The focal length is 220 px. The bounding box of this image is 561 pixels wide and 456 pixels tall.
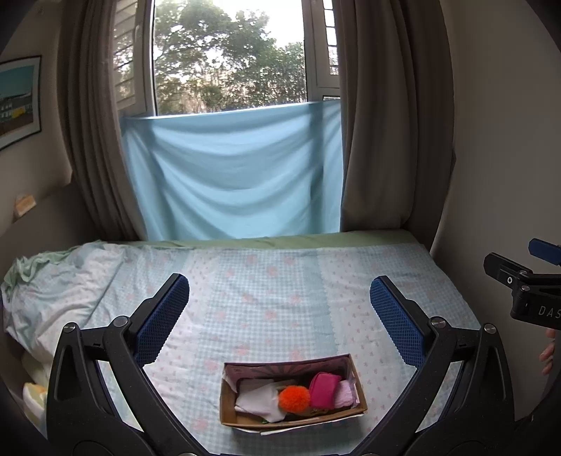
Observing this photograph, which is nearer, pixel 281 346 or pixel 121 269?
pixel 281 346

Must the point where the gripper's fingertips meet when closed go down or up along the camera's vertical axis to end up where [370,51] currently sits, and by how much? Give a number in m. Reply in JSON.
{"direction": "up", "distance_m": 0.704}

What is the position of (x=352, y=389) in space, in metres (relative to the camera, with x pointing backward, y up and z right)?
(-0.376, -0.425, 0.173)

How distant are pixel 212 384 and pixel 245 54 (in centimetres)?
137.6

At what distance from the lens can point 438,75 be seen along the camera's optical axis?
64.1 cm

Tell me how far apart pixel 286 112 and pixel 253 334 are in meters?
0.977

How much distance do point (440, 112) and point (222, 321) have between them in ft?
4.168

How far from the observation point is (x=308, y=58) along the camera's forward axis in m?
0.866

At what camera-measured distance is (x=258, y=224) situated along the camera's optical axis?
128.6 centimetres

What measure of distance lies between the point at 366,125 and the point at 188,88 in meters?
0.921

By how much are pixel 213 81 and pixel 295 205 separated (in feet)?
2.753

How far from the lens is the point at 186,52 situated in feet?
2.779

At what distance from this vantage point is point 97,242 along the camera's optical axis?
2.898 feet

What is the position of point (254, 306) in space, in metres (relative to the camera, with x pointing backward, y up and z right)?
(-0.707, -0.322, -0.093)

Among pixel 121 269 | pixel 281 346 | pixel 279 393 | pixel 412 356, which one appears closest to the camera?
pixel 412 356

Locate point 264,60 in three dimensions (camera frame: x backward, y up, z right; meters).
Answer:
(-0.901, 0.789, -0.085)

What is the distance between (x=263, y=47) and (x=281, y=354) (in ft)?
4.306

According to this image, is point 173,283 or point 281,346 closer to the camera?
point 173,283

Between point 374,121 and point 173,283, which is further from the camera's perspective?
point 374,121

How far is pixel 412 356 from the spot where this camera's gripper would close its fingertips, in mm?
91

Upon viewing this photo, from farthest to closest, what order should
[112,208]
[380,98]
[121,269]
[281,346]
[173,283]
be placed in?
[112,208]
[121,269]
[380,98]
[281,346]
[173,283]

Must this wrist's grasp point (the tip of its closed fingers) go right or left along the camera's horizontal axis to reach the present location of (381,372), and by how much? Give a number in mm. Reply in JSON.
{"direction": "right", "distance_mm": 285}

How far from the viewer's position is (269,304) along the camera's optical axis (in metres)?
0.712

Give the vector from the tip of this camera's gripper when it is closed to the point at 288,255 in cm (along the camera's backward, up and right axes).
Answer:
(-79.6, -13.9, 3.3)

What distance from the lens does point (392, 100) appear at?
2.352 ft

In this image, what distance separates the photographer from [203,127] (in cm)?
101.9

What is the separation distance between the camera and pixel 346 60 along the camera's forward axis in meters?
0.694
